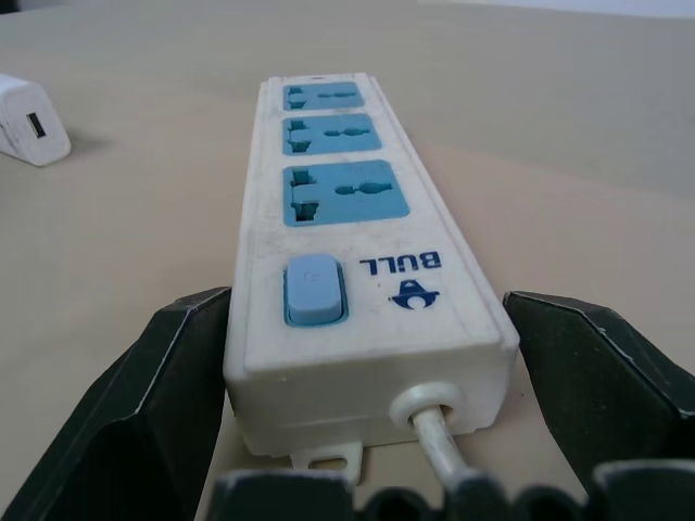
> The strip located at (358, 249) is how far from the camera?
The distance between the lens and the strip located at (358, 249) is 0.101 m.
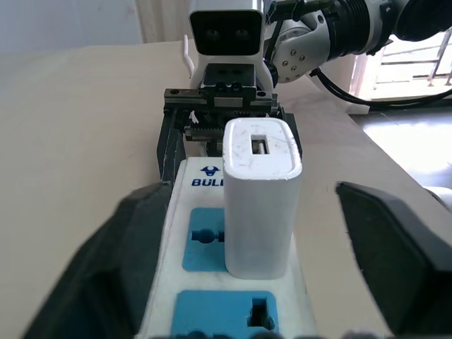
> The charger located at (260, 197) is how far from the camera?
The distance between the lens and the charger located at (260, 197) is 0.081 m.
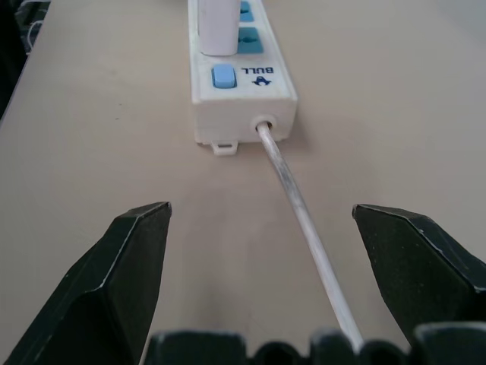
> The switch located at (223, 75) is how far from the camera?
The distance between the lens and the switch located at (223, 75) is 0.173 m.
